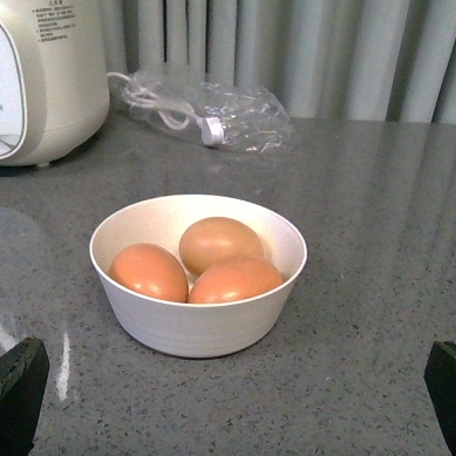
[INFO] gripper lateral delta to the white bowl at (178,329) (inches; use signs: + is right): -0.6
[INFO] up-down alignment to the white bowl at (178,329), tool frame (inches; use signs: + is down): 3.0
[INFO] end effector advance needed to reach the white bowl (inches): 3.8
